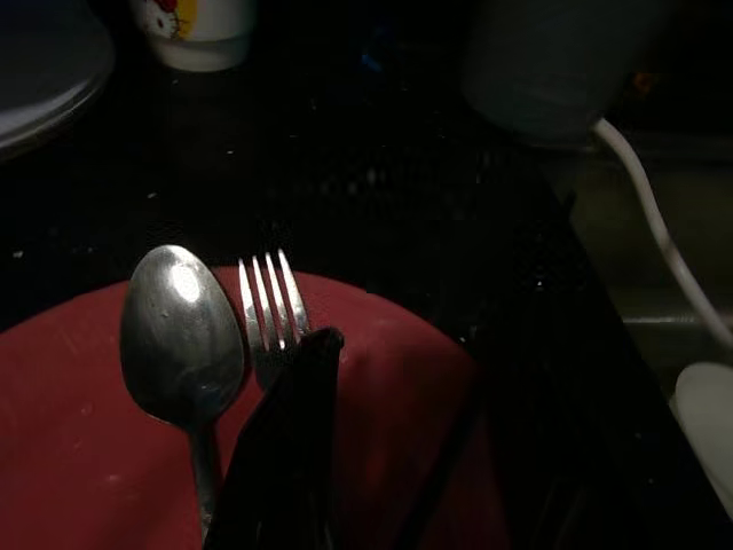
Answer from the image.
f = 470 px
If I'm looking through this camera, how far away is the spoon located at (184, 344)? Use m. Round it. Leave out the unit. 0.15
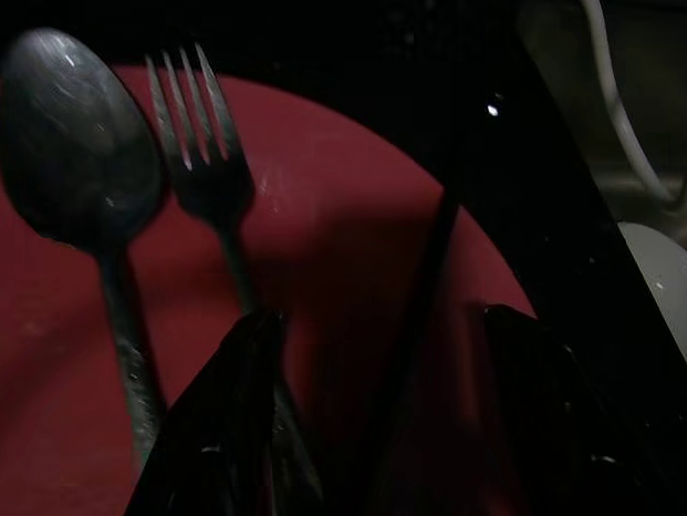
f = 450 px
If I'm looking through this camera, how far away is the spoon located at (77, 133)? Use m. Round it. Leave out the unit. 0.12
